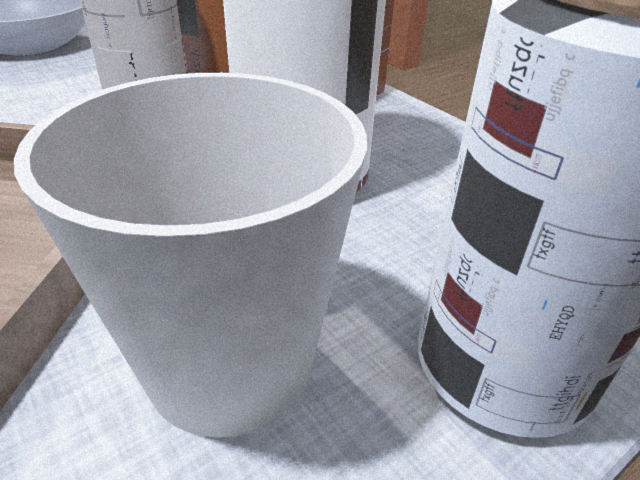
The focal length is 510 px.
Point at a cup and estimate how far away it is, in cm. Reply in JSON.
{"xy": [210, 284], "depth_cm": 10.2}
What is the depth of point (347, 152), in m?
0.130
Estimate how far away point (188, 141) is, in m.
0.160
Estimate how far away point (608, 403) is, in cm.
16.8
